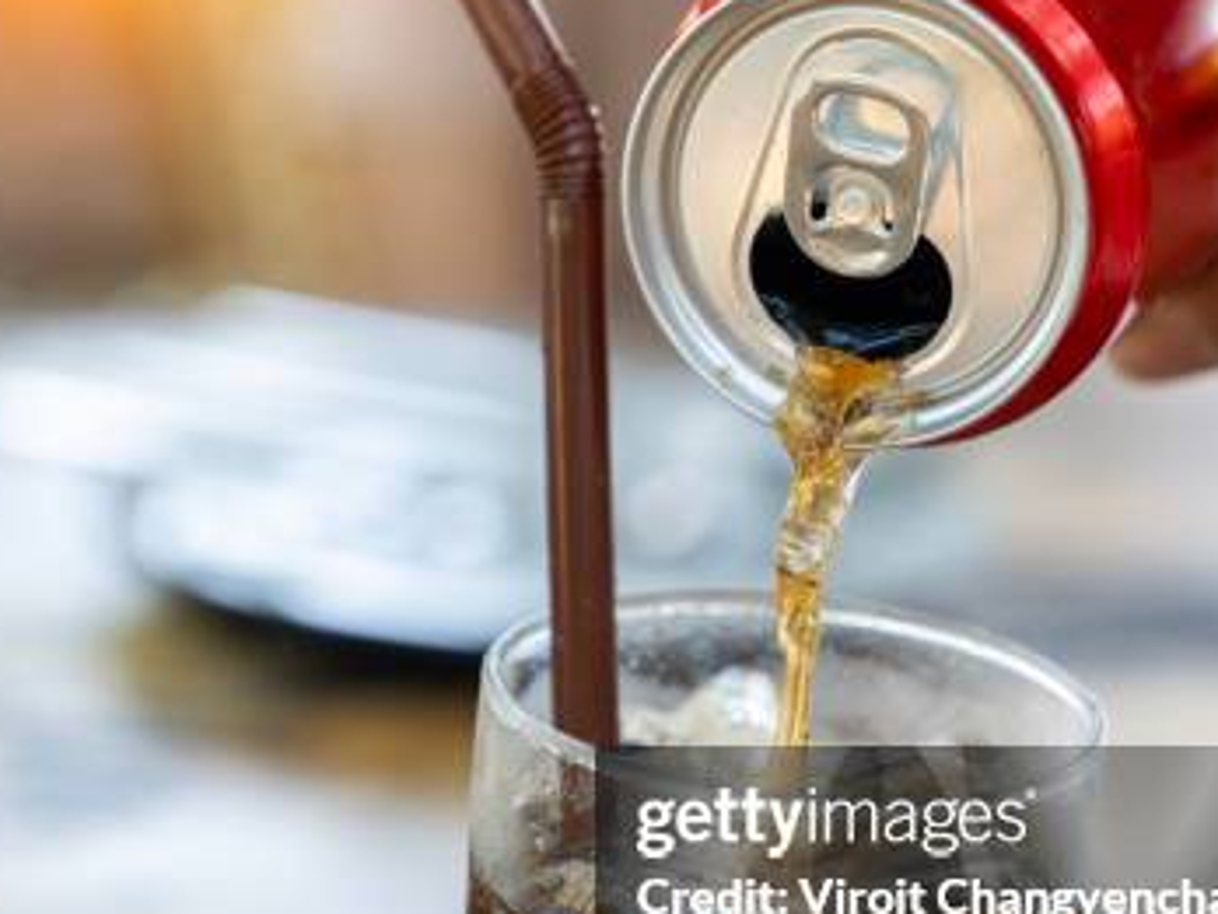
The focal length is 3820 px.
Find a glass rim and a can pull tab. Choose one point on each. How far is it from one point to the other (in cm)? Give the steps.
Glass rim: pixel (831, 625), depth ≈ 48.4 cm
Can pull tab: pixel (862, 159), depth ≈ 42.1 cm
Offset across the image ≈ 5.2 cm
Depth offset = 48.4 - 42.1 = 6.3 cm
Total distance = √(offset across the image² + depth offset²) = √(5.2² + 6.3²) = 8.2 cm
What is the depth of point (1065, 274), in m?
0.41
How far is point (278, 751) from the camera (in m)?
0.70
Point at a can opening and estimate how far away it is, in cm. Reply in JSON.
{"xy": [852, 299], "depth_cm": 43.3}
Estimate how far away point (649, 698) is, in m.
0.49
